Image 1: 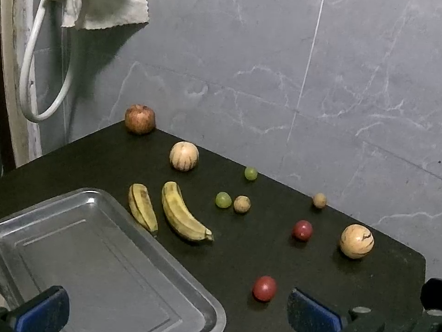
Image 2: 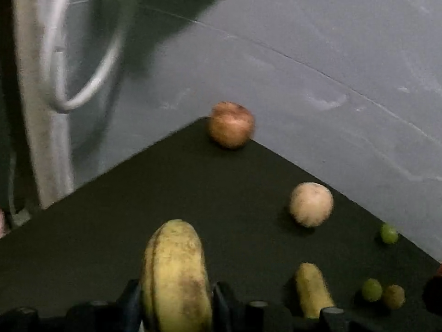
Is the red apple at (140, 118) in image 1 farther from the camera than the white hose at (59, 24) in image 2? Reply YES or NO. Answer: YES
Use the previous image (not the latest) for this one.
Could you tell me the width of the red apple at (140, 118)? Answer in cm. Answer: 6.3 centimeters
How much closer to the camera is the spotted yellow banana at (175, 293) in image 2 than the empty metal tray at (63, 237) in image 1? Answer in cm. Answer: 31.6 centimeters
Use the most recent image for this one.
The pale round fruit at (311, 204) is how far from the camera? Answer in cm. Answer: 36.1 centimeters
